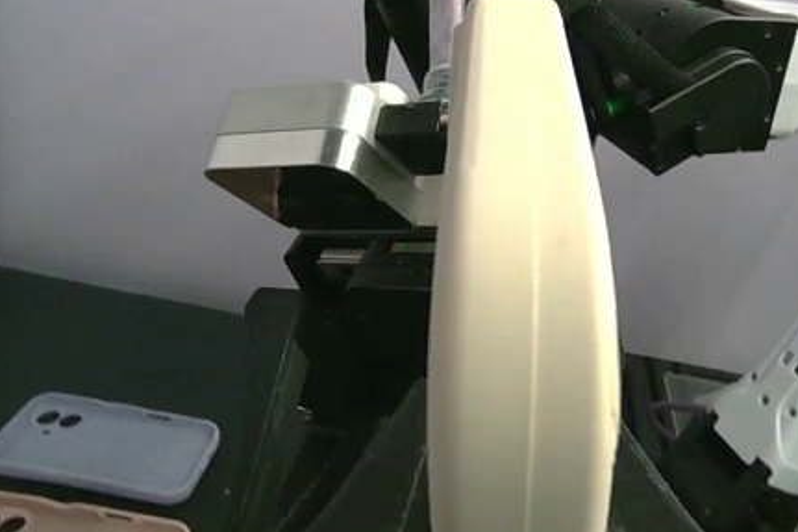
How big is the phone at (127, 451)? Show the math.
Actual size ≈ 15.8 cm
Opposite edges: (2, 429), (206, 465)
Size in the image = √((206 − 2)² + (465 − 429)²) = 207 px
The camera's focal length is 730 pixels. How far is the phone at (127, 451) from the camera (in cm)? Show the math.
Depth = focal length × actual size / size in the image = 730 × 15.8 / 207 = 55.7 cm
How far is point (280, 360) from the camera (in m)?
0.20
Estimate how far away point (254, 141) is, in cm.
17.1
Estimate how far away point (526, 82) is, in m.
0.08
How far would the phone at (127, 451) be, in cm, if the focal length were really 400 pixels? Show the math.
Depth = focal length × actual size / size in the image = 400 × 15.8 / 207 = 30.5 cm
